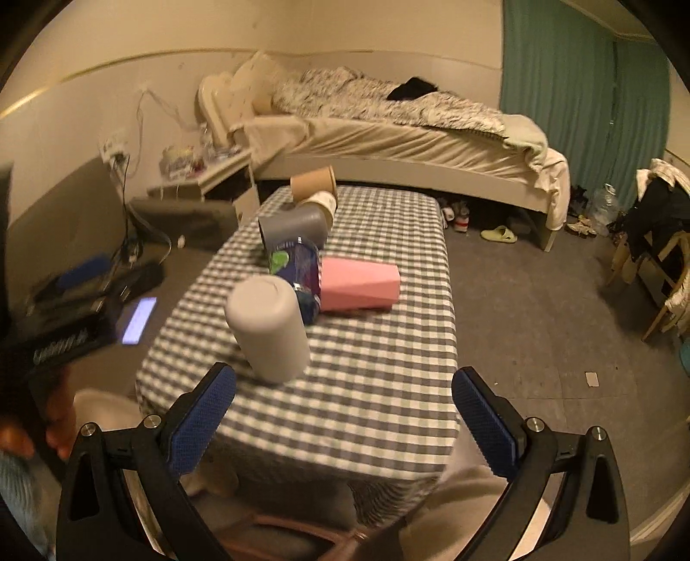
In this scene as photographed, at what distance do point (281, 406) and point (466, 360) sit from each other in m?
0.78

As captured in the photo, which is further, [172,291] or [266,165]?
[266,165]

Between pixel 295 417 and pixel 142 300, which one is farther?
pixel 142 300

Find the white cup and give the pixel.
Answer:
(268, 328)

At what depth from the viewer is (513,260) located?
1239 mm

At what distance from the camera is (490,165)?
1101 millimetres

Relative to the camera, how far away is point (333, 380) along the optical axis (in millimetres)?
271

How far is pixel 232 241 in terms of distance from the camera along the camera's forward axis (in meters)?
0.47

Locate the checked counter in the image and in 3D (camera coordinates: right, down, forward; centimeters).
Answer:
(380,389), at (3.7, 10.3, 26.2)

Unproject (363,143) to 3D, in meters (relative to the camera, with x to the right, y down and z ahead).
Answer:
(0.095, -0.746, 1.206)

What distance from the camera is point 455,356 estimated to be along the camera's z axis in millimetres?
288

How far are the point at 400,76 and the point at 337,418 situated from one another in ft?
9.42

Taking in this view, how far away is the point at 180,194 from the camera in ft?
3.12

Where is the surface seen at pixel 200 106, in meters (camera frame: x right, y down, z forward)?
(-0.816, -1.037, 1.075)

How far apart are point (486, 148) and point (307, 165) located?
0.96 m

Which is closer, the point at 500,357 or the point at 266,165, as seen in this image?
the point at 500,357

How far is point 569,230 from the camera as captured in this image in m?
1.51

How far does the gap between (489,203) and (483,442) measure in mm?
1787

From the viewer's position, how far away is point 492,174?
112.2 cm
